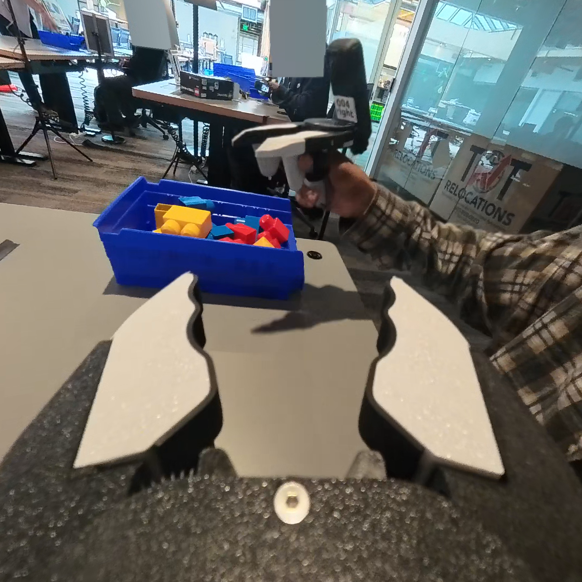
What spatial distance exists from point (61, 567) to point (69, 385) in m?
0.041

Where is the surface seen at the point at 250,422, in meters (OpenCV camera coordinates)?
(-0.043, 0.143, 0.320)

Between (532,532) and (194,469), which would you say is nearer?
(532,532)

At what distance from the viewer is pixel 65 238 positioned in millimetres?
531

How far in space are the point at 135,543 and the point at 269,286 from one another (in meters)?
0.440

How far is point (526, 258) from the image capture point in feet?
1.275

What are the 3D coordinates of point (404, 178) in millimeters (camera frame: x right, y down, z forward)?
(1340, -1313, 3504)

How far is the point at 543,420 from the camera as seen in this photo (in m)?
0.302

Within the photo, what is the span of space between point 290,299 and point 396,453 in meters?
0.444

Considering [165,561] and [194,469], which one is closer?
[165,561]

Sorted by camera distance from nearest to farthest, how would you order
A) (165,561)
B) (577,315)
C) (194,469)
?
1. (165,561)
2. (194,469)
3. (577,315)

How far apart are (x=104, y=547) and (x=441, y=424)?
0.214 feet

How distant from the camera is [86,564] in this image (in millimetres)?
42

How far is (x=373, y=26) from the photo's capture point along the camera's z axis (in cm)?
453.6

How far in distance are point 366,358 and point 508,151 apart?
2610 mm

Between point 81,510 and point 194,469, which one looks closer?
point 81,510

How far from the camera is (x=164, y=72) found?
358.6cm

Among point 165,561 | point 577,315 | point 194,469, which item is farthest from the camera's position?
point 577,315

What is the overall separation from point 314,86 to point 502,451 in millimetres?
1954

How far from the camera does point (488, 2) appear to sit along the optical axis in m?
2.399

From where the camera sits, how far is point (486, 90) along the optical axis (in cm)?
238.7

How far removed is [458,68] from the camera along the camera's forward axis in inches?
105.67

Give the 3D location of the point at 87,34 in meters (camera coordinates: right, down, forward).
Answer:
(-1.952, -2.472, 2.970)
